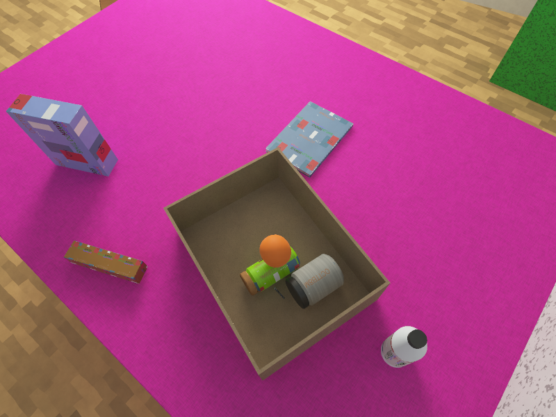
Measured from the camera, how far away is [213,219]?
93.0 centimetres

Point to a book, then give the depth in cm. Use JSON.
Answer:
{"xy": [311, 137], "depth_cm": 103.7}

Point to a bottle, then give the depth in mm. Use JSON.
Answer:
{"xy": [404, 347], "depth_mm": 659}

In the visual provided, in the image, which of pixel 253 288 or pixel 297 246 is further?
pixel 297 246

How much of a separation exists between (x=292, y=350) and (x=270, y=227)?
0.328 meters

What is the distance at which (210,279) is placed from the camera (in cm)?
85.6

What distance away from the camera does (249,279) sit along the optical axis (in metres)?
0.794

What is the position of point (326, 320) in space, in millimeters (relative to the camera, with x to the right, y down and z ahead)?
(104, 241, 805)

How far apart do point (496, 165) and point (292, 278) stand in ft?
2.119

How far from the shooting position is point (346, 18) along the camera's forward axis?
7.830ft

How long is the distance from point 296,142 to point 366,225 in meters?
0.301

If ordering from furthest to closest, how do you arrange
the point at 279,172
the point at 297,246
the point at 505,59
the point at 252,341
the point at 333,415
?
the point at 505,59 → the point at 279,172 → the point at 297,246 → the point at 252,341 → the point at 333,415

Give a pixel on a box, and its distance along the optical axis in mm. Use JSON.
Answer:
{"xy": [106, 262], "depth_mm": 845}

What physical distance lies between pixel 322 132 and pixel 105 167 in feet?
1.948

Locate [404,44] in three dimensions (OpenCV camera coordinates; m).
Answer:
(0.762, -0.988, 2.251)

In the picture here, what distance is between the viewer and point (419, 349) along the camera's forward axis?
648mm

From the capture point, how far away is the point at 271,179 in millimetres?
976

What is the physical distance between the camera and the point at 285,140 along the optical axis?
1034mm

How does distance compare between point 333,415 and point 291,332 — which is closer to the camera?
point 333,415

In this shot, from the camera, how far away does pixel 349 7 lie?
2.442m
